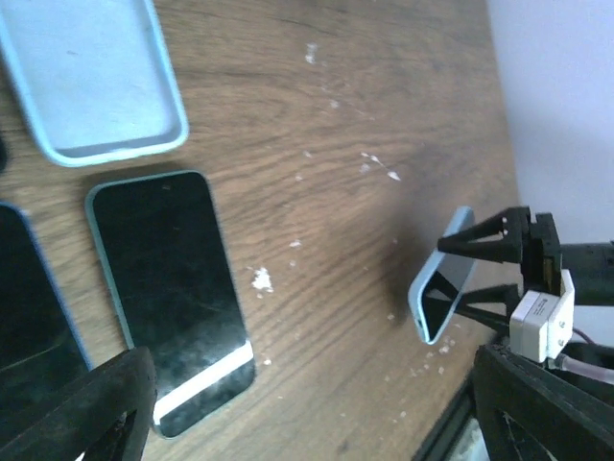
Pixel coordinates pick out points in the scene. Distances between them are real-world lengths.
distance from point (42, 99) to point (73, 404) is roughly 6.8 in
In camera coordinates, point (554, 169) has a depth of 27.6 in.
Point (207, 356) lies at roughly 9.0 in from the camera.
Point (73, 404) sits 2.6 in from the camera.
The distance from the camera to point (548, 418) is 2.6 in.
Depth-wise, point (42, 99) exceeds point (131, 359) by 3.7 in.
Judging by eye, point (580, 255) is 12.6 in from the camera.
